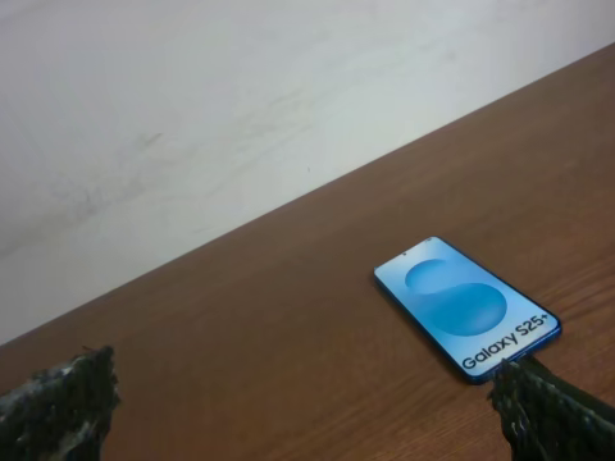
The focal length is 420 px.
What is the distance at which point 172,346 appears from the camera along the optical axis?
44.7cm

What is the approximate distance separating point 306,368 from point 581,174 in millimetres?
334

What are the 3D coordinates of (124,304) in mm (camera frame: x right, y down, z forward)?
(-252, 102, 576)

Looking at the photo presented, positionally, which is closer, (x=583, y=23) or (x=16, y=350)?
(x=16, y=350)

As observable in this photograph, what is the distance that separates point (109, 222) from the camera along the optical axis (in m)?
0.597

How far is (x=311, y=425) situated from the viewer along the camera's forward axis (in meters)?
0.295

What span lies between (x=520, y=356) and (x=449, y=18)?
0.514m

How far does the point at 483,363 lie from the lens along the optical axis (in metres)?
0.274

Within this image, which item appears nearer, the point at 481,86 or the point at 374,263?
the point at 374,263

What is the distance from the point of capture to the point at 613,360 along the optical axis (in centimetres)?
24.9

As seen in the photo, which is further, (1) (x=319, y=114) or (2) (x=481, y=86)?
(2) (x=481, y=86)

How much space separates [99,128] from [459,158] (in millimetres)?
477

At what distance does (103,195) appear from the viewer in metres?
0.581

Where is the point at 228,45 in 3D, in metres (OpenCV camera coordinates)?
(-0.103, -0.242, 0.545)

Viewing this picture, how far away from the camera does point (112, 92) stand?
0.536m

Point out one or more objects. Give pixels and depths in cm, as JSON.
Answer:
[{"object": "pale wall", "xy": [159, 128], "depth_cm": 56.5}]

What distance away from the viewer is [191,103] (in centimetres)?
56.2

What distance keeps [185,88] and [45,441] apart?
545 mm
